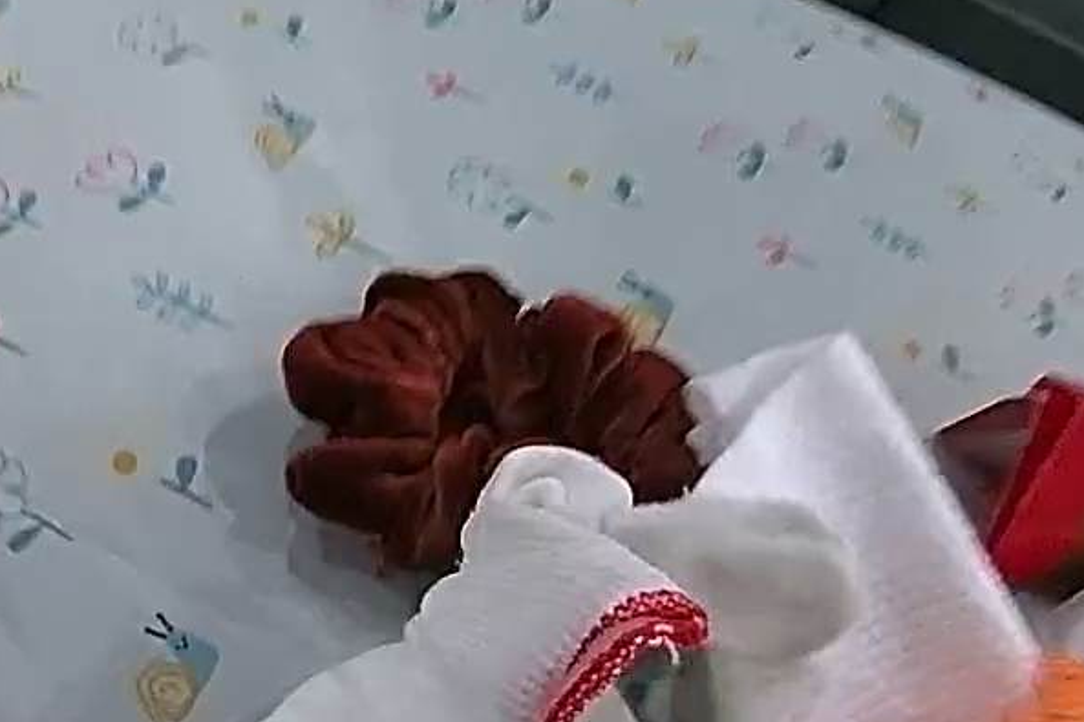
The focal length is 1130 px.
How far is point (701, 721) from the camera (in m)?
0.149
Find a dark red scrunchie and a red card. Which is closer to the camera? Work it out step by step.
Dark red scrunchie: at (419, 390), depth ≈ 20.5 cm
Red card: at (1070, 481), depth ≈ 23.5 cm
Comparison: 20.5 < 23.5
Closer to the camera: dark red scrunchie
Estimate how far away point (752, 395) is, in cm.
22.0
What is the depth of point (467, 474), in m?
0.200
